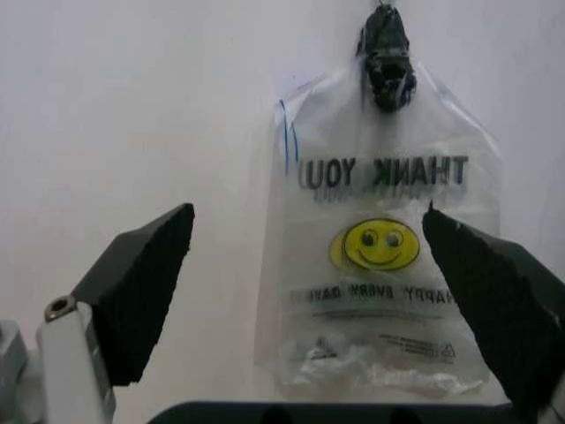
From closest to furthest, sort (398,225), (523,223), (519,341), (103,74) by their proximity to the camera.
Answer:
(519,341) < (103,74) < (398,225) < (523,223)

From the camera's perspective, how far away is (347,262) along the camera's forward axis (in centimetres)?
43.4

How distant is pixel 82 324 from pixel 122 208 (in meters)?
0.359

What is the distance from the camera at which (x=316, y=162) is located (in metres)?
0.380

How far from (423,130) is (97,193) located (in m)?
0.452

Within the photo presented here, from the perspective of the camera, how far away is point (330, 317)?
0.439 metres

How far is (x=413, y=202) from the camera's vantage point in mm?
422

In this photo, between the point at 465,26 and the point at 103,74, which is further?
the point at 465,26

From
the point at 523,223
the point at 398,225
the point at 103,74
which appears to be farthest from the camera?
the point at 523,223

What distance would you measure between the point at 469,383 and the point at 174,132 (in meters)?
0.513

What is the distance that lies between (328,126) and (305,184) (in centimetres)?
6.8

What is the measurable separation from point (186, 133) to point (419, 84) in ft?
1.074

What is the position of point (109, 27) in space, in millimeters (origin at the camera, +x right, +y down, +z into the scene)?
(-206, -168, 341)

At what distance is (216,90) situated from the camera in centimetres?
38.2

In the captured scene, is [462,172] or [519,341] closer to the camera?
[519,341]

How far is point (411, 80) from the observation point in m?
0.387

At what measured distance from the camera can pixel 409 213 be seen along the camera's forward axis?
1.393 ft

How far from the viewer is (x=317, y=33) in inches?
15.57

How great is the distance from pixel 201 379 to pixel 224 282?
13.1cm

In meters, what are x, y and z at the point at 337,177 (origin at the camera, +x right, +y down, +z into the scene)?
(0.081, -0.038, 0.404)

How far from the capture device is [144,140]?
0.374 m

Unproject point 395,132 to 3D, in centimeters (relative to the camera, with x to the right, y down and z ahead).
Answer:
(16.5, -8.8, 40.9)

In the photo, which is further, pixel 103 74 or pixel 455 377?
pixel 455 377
